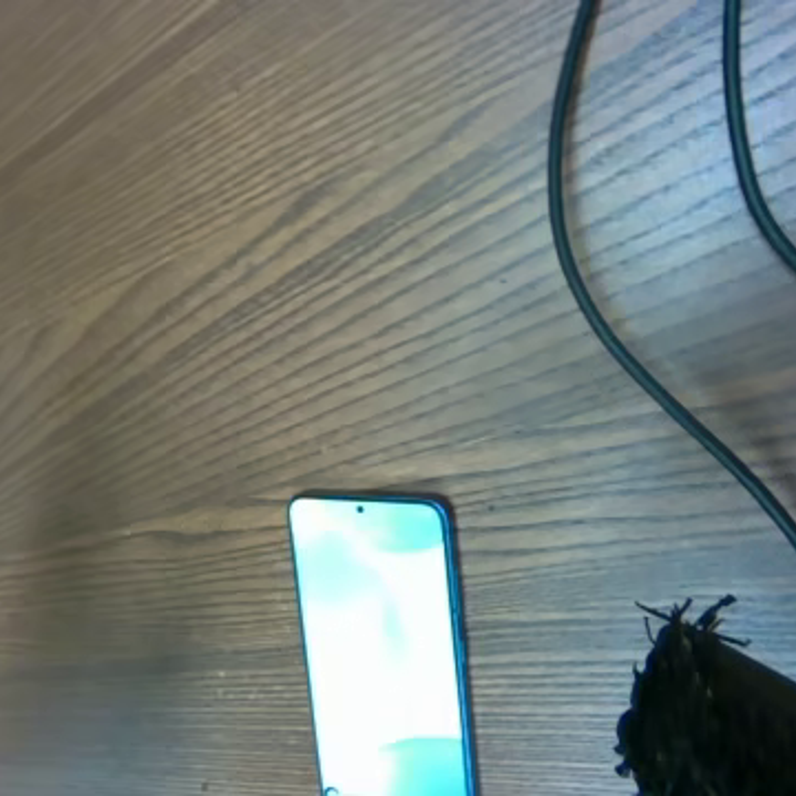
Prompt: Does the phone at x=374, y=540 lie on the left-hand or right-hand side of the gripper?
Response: Right, I think.

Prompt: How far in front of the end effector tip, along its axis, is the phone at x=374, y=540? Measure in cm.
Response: It's 17.7 cm.

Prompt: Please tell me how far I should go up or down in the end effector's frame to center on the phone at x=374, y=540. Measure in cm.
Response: Go 11.0 cm down.

